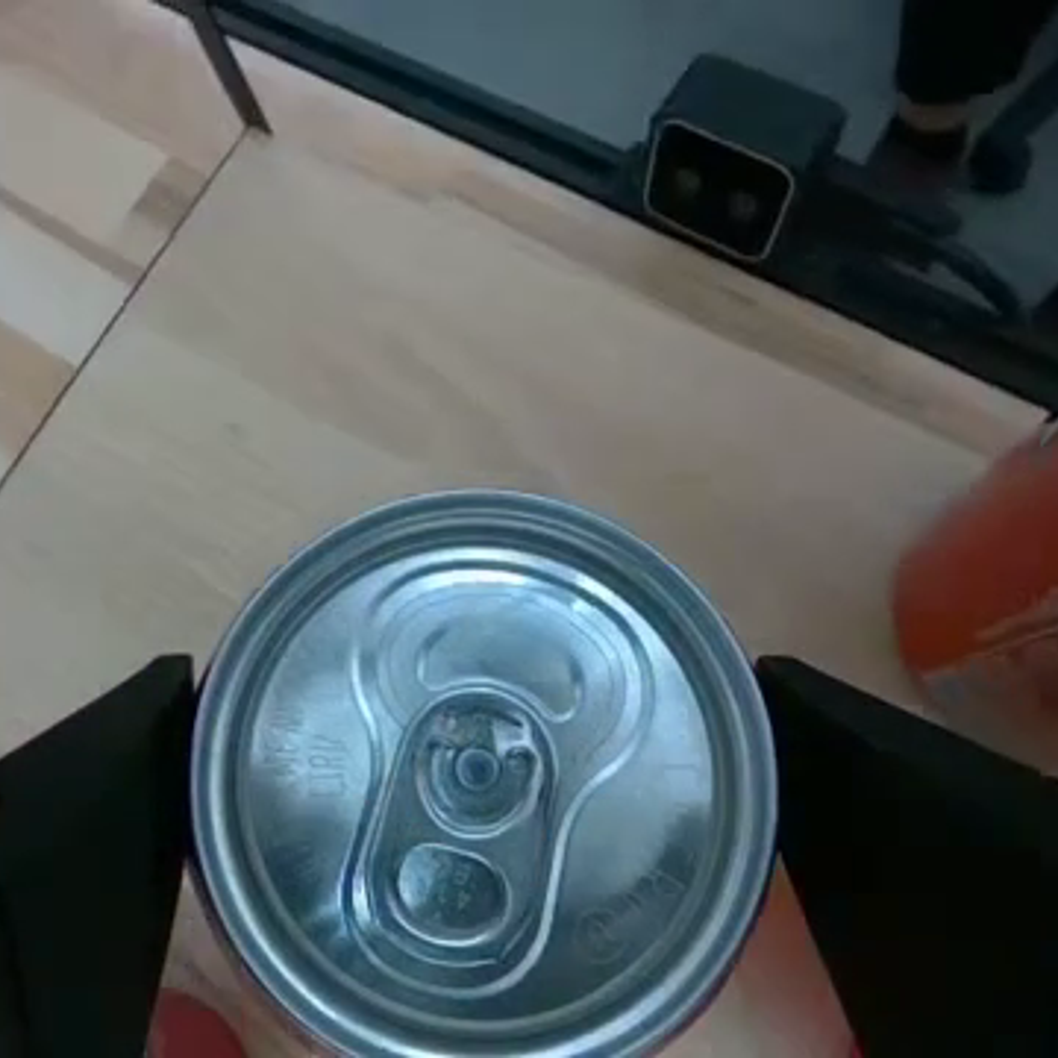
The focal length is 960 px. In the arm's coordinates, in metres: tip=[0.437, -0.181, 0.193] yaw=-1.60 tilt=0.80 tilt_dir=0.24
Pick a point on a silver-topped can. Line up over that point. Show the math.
Silver-topped can: pixel (483, 745)
Spot straight below the gripper: (478, 709)
Offset right in the image ≈ 0.003 m
Offset up in the image ≈ -0.008 m
Image right, in the arm's axes = (cos(yaw), sin(yaw)) = (cos(-1.60), sin(-1.60)) = (-0.029, -1.000)
Image up, in the arm's axes = (-sin(yaw), cos(yaw)) = (1.000, -0.029)
Move = offset right × image right + offset up × image up = 0.003 × (-0.029, -1.000) + (-0.008) × (1.000, -0.029) = (-0.008, -0.003) m
Goal = tip + move = (0.437, -0.181) + (-0.008, -0.003) = (0.429, -0.184) m
Length of the move = √((-0.008)² + (-0.003)²) = 0.009 m
Lined up already (within 0.02 m)? 0.009 < 0.02, so yes
